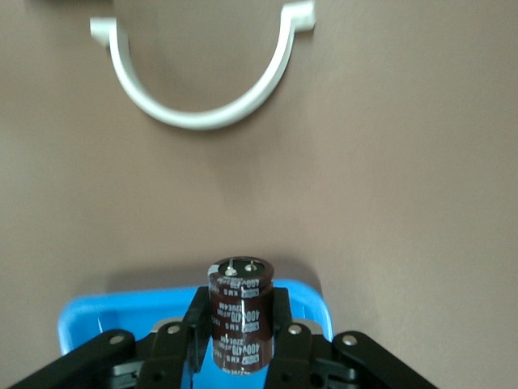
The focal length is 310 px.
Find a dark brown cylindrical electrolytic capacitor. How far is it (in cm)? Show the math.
Location: (239, 279)
Endpoints: (240, 257), (240, 374)
Span in the image = 374 - 257 = 117 px
Physical span: about 5.1 cm
Distance from the camera = focal length * physical span / span in the image = 310 * 5.1 / 117 = 13.5 cm
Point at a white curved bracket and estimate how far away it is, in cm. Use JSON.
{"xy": [297, 15], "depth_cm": 24.8}
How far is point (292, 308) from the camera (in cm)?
29.0
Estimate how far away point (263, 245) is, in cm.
29.3
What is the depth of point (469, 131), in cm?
25.6
